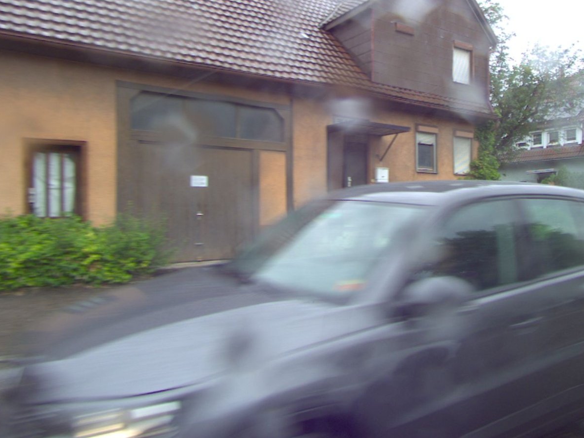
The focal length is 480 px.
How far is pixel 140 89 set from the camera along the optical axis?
32.0 feet

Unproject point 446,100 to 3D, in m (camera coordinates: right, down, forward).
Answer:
(4.55, -3.34, 13.76)

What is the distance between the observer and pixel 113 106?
9399 millimetres

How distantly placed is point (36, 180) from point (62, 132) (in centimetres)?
95

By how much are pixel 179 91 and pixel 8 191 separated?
3538 mm

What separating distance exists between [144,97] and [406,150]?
23.4 ft

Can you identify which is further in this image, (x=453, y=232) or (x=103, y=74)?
(x=103, y=74)

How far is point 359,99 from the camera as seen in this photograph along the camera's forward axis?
40.0 feet

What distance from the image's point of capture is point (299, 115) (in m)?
11.5

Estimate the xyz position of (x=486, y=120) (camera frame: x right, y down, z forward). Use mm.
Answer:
(6126, -2989, 14676)

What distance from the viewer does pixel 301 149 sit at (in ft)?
37.9

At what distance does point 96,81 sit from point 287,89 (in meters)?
4.02

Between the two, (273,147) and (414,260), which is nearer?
(414,260)

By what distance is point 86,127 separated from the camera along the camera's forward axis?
9.19m

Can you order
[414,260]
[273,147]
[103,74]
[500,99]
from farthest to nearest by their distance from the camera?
[500,99], [273,147], [103,74], [414,260]

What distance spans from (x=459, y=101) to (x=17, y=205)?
38.1 feet

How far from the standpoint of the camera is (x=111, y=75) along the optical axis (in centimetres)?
939

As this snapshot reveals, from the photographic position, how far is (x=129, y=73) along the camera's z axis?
958 centimetres

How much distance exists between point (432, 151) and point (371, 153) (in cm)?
235

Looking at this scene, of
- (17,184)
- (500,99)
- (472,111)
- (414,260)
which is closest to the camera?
(414,260)

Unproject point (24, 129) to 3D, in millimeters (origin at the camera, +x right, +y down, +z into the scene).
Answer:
(-4598, -1499, 8744)

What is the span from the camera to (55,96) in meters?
8.93

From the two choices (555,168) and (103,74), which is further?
(555,168)
